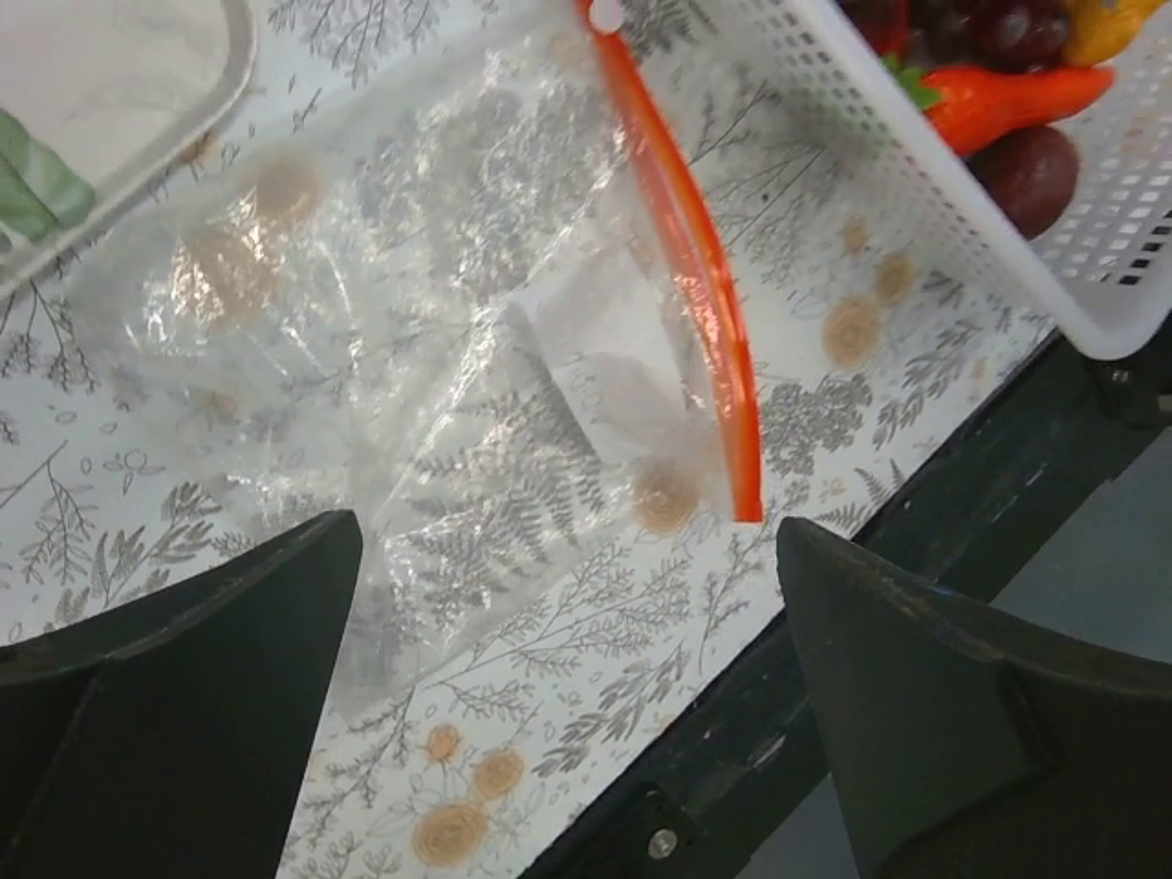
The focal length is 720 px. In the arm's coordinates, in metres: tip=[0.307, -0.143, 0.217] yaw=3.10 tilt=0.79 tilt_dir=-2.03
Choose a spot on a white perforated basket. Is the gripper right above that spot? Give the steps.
White perforated basket: pixel (1096, 270)
Where the gripper would land: (405, 415)
Error right in the image ≈ 0.358 m
Error up in the image ≈ 0.072 m
Image right, in the arm's axes = (cos(yaw), sin(yaw)) = (cos(3.10), sin(3.10)) = (-0.999, 0.042)
Image up, in the arm's axes = (-sin(yaw), cos(yaw)) = (-0.042, -0.999)
Move = error right * image right + error up * image up = 0.358 * (-0.999, 0.042) + 0.072 * (-0.042, -0.999) = (-0.361, -0.057) m
Goal = tip + move = (0.307, -0.143) + (-0.361, -0.057) = (-0.054, -0.200) m
Distance to move = sqrt((-0.361)^2 + (-0.057)^2) = 0.365 m
Lined up (within 0.02 m)? 0.365 >= 0.02, so no
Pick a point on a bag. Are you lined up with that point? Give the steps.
Bag: pixel (445, 315)
Where the gripper would land: (405, 415)
Error right in the image ≈ 0.019 m
Error up in the image ≈ 0.045 m
Image right, in the arm's axes = (cos(yaw), sin(yaw)) = (cos(3.10), sin(3.10)) = (-0.999, 0.042)
Image up, in the arm's axes = (-sin(yaw), cos(yaw)) = (-0.042, -0.999)
Move = error right * image right + error up * image up = 0.019 * (-0.999, 0.042) + 0.045 * (-0.042, -0.999) = (-0.021, -0.044) m
Goal = tip + move = (0.307, -0.143) + (-0.021, -0.044) = (0.286, -0.187) m
Distance to move = sqrt((-0.021)^2 + (-0.044)^2) = 0.049 m
Lined up (within 0.02 m)? 0.049 >= 0.02, so no
